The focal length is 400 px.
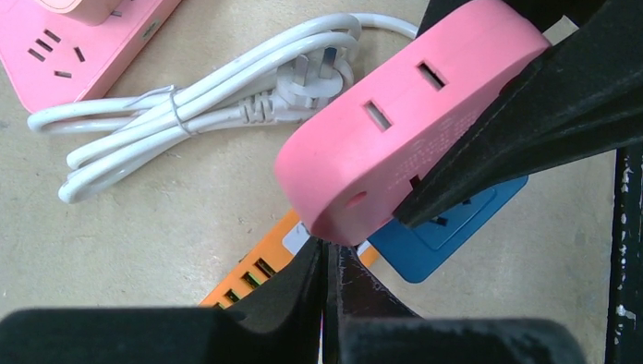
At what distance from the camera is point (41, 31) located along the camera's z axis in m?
0.210

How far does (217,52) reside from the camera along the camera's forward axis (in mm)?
241

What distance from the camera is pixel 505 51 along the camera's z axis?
7.1 cm

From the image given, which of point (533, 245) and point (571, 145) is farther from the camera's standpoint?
point (533, 245)

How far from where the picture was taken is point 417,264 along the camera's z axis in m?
0.133

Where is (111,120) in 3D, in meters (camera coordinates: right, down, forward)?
(-0.117, -0.034, 0.229)

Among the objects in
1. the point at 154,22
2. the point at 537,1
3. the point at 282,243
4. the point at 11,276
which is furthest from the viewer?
the point at 11,276

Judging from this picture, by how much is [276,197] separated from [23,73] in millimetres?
144

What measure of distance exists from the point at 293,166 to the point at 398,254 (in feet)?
0.218

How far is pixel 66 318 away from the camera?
0.036 meters

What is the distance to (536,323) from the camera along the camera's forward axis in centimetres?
3.3

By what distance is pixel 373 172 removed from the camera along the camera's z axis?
7.6 cm

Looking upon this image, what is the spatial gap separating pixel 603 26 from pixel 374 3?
0.186m

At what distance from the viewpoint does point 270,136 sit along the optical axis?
0.237 meters

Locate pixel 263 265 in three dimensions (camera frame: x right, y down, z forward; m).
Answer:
(-0.029, 0.042, 0.205)

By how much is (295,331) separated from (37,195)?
24.9cm

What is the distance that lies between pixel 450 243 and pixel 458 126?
0.203 feet

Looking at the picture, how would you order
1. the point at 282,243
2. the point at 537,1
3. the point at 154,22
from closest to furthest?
the point at 537,1 → the point at 282,243 → the point at 154,22

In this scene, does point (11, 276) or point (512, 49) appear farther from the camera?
point (11, 276)

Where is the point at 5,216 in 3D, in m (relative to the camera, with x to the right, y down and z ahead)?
(-0.190, 0.021, 0.253)

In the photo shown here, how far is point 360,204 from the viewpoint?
0.088 metres

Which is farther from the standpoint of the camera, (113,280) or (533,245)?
(113,280)

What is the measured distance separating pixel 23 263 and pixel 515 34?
291 millimetres
